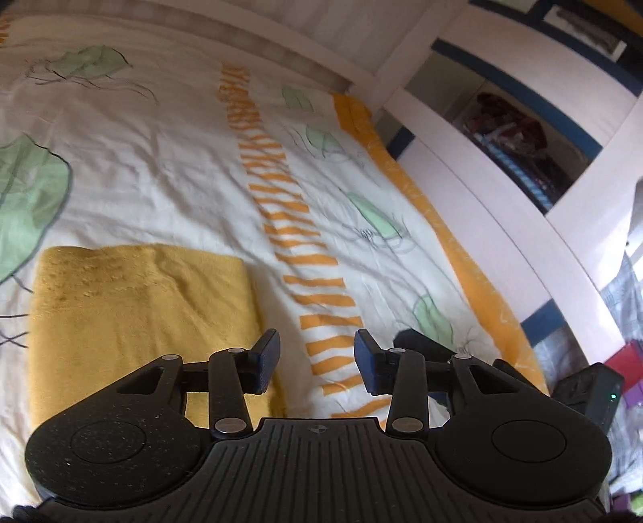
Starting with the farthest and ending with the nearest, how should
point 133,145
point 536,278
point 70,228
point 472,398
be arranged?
point 536,278 → point 133,145 → point 70,228 → point 472,398

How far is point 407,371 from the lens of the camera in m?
0.09

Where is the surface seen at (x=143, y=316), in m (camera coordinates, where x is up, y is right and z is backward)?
(-0.038, -0.141, -0.210)

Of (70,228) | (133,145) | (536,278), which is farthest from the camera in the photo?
(536,278)

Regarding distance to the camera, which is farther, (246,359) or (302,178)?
(302,178)

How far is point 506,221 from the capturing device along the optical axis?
0.64 meters

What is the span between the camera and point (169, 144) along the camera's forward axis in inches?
15.27

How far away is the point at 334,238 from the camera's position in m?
0.45

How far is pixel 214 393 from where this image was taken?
7.3 centimetres

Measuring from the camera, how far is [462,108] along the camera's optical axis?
1318 millimetres

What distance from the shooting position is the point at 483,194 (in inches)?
27.47

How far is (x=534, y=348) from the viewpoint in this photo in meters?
0.56

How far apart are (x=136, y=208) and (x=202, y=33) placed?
790mm

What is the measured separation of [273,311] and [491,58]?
3.153 feet

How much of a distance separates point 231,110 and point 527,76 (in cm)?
80.3

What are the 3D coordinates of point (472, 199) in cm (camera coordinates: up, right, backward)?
(18.8, 42.1, -72.5)

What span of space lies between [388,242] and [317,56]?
0.77 m

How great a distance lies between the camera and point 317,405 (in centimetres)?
25.7

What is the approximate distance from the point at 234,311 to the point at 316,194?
29.7cm

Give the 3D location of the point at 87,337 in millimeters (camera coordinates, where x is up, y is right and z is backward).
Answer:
(-51, -171, -169)

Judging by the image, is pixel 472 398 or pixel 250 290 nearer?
pixel 472 398

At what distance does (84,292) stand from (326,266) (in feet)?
0.95

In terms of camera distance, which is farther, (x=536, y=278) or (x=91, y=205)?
(x=536, y=278)
